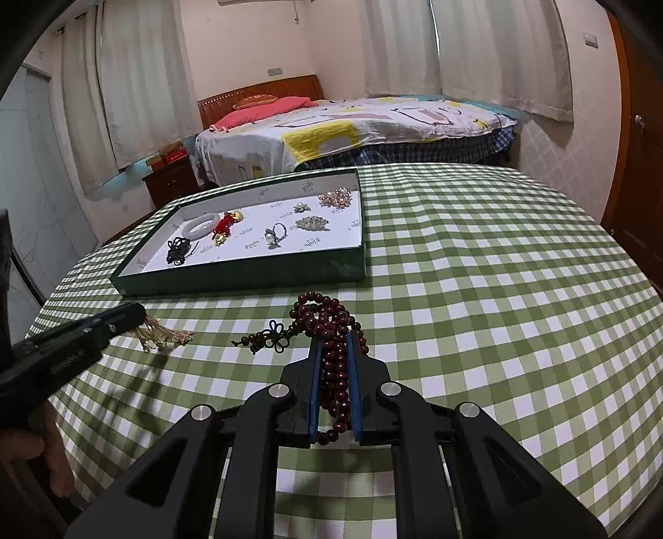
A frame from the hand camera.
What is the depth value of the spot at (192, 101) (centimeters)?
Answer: About 164.6 centimeters from the camera.
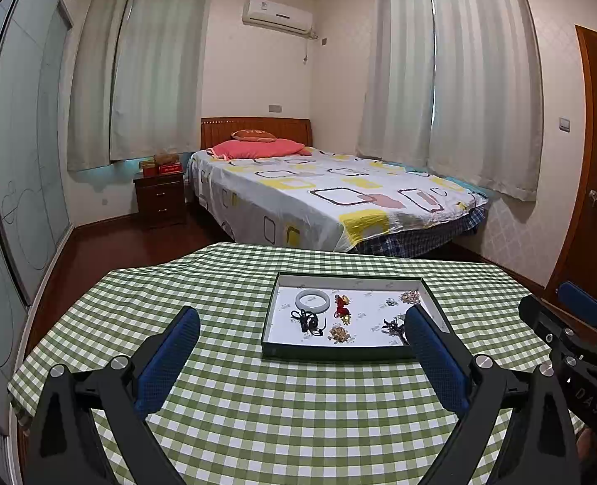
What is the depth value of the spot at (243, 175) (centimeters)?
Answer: About 136.3 centimeters from the camera.
